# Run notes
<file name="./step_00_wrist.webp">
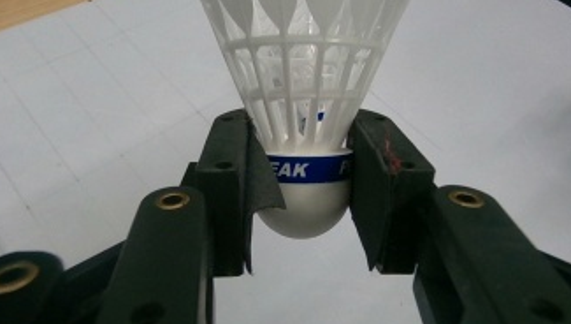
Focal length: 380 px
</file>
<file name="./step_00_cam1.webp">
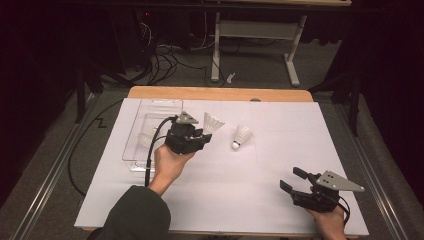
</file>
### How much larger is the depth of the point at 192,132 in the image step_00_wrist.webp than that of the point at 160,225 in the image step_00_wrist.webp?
7.6 inches.

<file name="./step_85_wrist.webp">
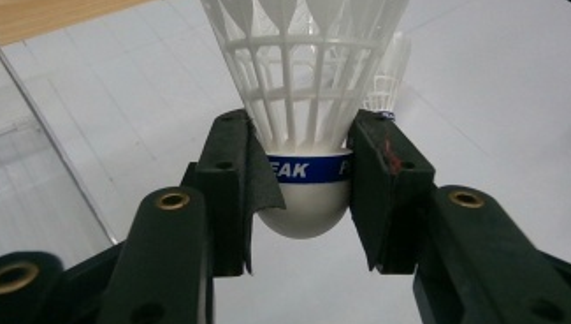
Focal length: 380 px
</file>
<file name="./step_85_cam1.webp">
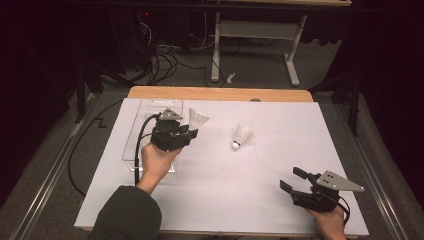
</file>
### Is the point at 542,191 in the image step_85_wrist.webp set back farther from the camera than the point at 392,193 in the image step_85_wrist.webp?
Yes.

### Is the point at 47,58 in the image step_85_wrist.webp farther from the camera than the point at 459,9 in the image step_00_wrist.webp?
No.

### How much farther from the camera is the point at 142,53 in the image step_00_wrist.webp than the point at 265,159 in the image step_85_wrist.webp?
7.8 inches.

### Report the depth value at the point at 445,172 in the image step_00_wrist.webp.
10.7 inches.

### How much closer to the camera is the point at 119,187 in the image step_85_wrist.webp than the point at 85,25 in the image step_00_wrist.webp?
2.6 inches.

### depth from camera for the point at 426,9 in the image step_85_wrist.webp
15.5 inches.

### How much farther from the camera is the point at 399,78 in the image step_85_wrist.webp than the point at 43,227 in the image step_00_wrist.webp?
2.8 inches.

